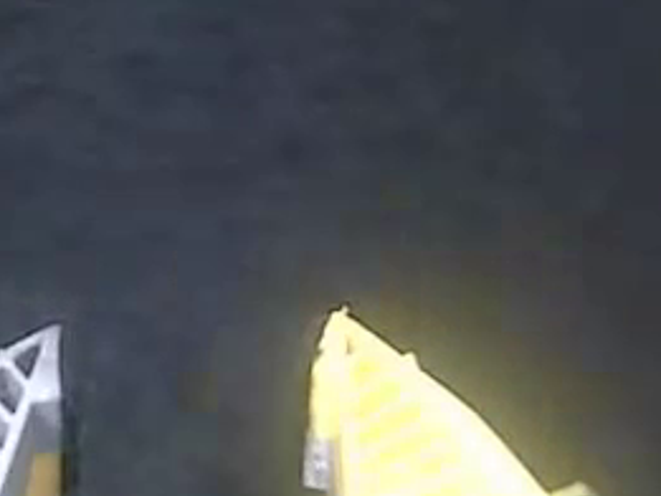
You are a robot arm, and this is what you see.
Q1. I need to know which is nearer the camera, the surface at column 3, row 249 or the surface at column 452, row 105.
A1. The surface at column 3, row 249

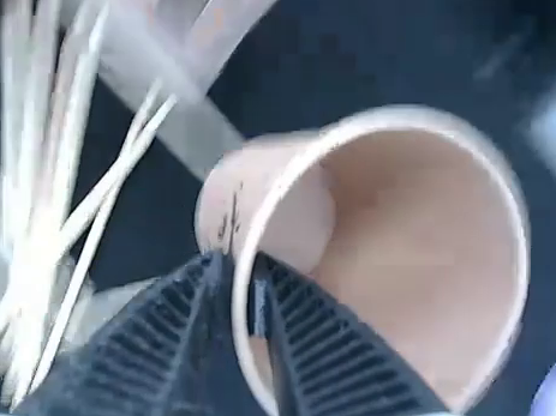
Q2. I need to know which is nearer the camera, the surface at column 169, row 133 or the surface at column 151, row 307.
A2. The surface at column 151, row 307

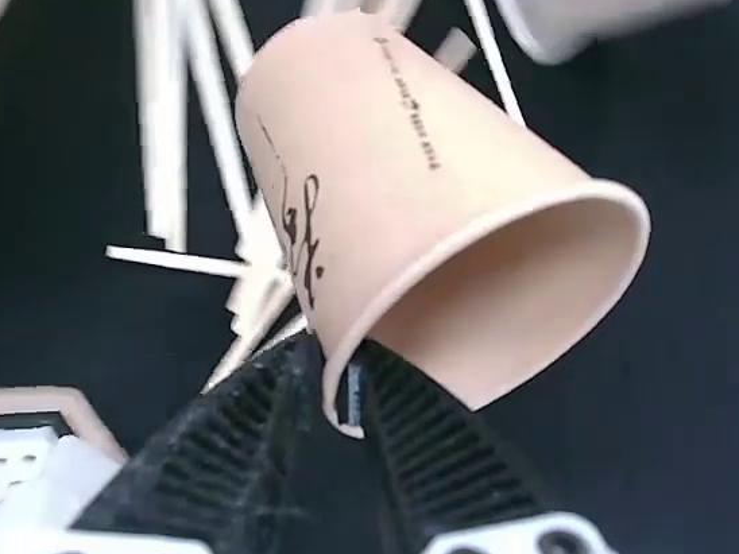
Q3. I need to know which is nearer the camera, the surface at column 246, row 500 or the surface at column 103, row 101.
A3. The surface at column 246, row 500

